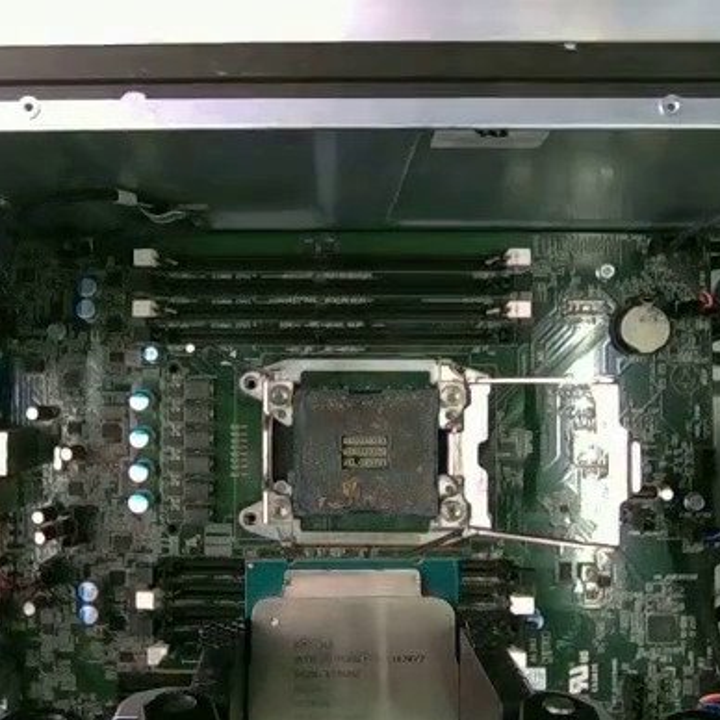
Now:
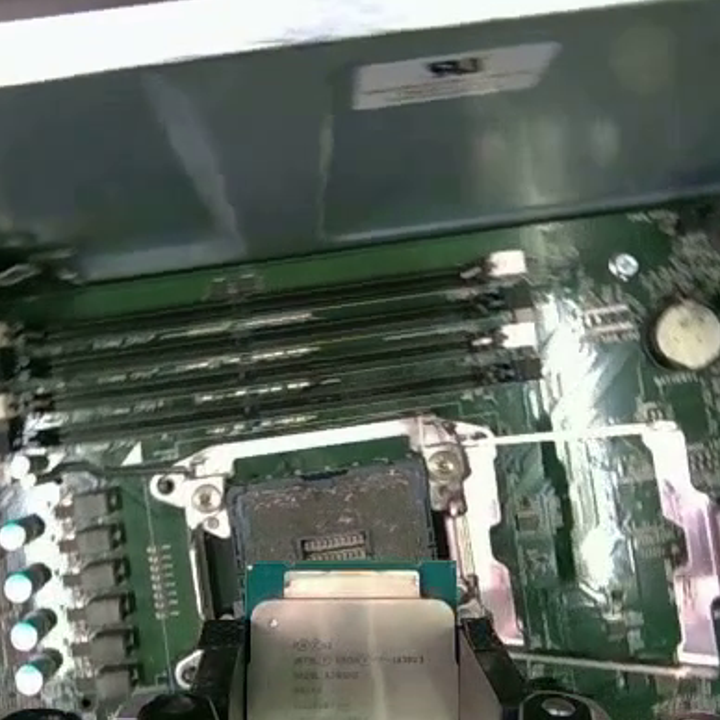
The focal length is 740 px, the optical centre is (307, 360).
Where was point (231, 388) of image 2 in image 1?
[306, 320]
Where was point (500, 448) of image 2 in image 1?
[493, 386]
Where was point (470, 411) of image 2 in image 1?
[476, 361]
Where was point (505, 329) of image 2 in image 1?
[511, 304]
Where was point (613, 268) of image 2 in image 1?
[597, 272]
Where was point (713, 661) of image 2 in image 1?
[614, 543]
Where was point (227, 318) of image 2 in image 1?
[311, 269]
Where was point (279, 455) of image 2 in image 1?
[334, 373]
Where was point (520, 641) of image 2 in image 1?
[488, 527]
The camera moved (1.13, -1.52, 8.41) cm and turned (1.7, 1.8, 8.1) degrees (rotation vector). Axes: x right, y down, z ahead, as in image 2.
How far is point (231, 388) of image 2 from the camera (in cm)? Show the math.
Match in image 1: (306, 320)
Lens distortion: small
With the camera's turn undone = (306, 320) rotated by (-1.7, -1.8, -8.1) degrees = (279, 344)
Parallax in x = 279 - 231 = 48 px
Pixels from centre = 279 - 307 = -28 px
Depth = (focal length * move right - pixels from centre * move ahead) / parallax = (740 * 1.13 - (-28) * 8.41) / 48 = (836.2 - (-235.48)) / 48 = 1071.68 / 48 = 22.3 cm
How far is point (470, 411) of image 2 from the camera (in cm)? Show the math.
Match in image 1: (476, 361)
Lens distortion: small
With the camera's turn undone = (476, 361) rotated by (-1.7, -1.8, -8.1) degrees = (452, 361)
Parallax in y = 361 - 411 = -50 px
Pixels from centre = 361 - 360 = 1 px
Depth = (focal length * move down - pixels from centre * move ahead) / parallax = (740 * (-1.52) - 1 * 8.41) / (-50) = (-1124.8 - 8.41) / (-50) = -1133.21 / (-50) = 22.7 cm
